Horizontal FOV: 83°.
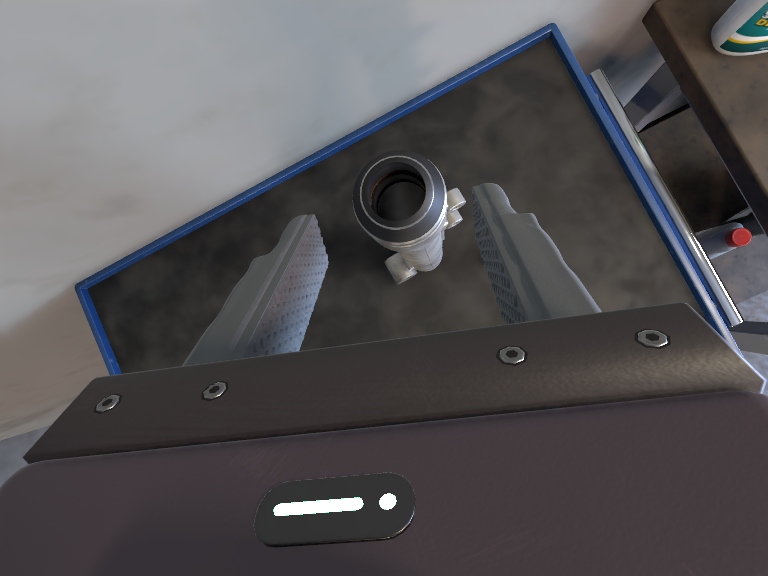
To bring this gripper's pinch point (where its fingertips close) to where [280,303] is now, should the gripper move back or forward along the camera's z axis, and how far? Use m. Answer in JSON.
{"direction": "back", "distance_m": 0.053}

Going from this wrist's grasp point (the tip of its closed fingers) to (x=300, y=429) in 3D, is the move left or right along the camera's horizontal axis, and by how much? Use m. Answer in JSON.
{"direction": "left", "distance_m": 0.017}

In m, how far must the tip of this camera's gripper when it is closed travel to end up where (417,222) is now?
0.038

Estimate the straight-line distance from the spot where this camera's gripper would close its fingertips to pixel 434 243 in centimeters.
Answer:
13.9

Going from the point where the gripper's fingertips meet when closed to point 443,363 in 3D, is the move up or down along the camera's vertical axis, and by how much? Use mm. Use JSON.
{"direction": "down", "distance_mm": 38}

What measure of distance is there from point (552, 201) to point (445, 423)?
48.8 centimetres

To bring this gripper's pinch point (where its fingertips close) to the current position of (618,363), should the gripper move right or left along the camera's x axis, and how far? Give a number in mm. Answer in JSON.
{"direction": "right", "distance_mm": 29}

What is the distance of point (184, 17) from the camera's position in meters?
0.277

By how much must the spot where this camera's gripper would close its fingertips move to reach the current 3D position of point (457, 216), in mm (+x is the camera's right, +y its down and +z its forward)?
(58, -35, 185)

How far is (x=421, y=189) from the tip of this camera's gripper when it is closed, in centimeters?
8.4

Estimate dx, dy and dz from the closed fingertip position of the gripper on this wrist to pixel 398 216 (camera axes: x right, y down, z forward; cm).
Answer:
(0.6, -2.9, 15.1)

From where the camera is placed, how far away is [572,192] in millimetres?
492

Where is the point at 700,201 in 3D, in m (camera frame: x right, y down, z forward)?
(0.826, -0.226, 1.128)

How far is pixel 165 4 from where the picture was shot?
26.3cm

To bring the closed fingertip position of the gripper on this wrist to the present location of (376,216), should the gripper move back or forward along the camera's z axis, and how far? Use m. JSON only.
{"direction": "forward", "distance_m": 0.038}

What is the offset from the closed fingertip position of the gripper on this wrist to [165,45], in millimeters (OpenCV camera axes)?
(-152, -137, 107)

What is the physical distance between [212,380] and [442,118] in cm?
50.1

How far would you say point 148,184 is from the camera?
435mm

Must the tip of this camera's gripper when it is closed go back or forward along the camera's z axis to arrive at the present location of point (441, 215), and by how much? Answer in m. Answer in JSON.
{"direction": "forward", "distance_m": 0.045}

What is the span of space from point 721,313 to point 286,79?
1.840ft
